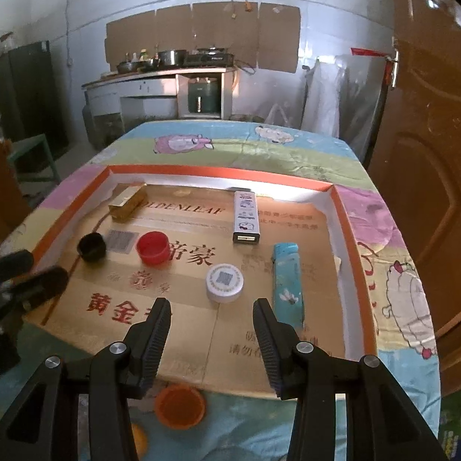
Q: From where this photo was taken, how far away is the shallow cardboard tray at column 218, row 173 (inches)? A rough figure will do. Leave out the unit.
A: 10
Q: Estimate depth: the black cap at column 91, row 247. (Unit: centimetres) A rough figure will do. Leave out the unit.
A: 20
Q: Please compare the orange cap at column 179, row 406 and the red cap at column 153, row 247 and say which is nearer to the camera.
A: orange cap
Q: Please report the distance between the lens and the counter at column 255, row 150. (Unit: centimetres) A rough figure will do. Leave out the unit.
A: 38
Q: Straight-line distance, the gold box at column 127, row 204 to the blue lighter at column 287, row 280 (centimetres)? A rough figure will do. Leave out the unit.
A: 18
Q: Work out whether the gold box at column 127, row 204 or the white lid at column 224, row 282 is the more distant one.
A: gold box
